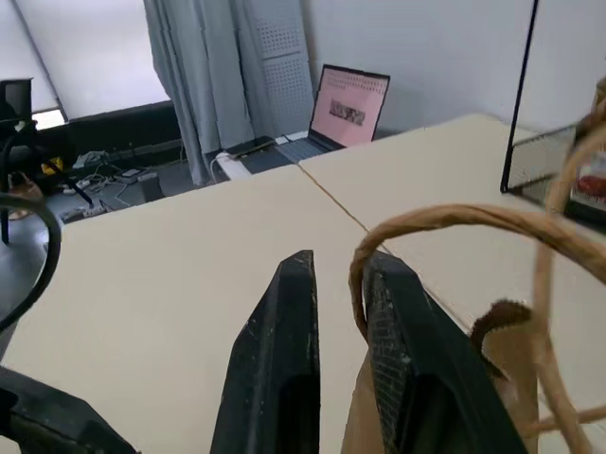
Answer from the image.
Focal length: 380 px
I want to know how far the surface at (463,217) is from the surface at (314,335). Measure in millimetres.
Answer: 36 millimetres
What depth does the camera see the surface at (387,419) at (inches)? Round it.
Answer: 3 inches
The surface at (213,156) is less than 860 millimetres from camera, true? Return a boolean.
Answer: False
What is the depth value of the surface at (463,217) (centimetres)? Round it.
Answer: 7 centimetres
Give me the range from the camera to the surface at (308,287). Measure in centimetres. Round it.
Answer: 8 centimetres
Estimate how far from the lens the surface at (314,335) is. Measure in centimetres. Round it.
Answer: 7 centimetres
